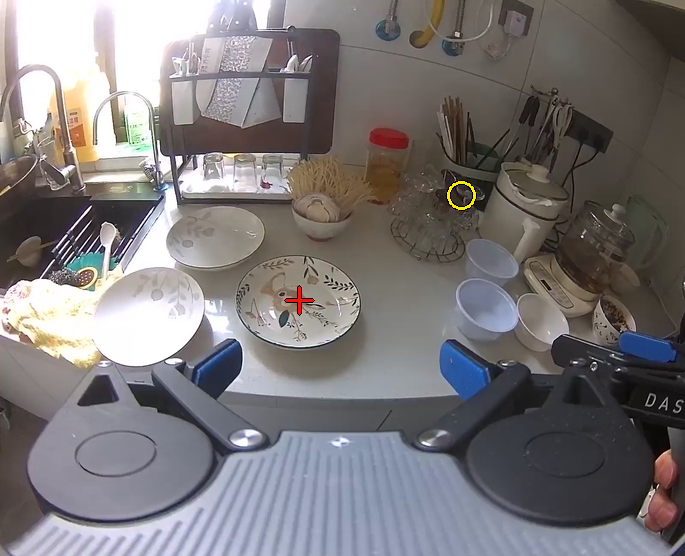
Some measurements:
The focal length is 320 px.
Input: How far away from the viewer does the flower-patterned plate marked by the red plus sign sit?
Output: I'd say 48.6 centimeters.
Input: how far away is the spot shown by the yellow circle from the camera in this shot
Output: The depth is 60.0 centimeters.
